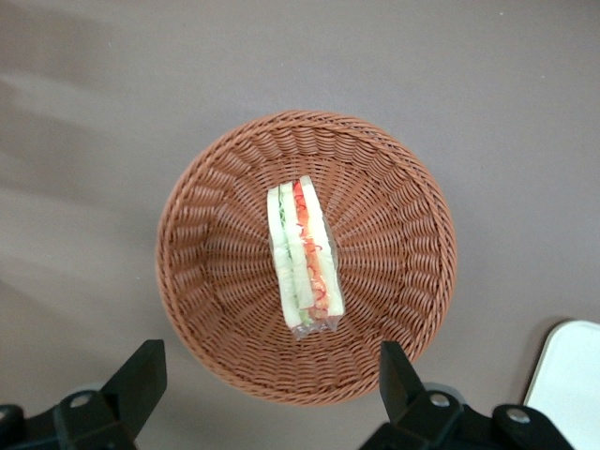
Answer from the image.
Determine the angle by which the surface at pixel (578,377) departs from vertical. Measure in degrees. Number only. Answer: 89
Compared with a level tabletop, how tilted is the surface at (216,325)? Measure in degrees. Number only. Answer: 58
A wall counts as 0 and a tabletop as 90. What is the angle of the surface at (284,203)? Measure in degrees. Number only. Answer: 44
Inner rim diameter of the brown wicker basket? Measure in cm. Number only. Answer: 27.3
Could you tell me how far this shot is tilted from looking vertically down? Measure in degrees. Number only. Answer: 6
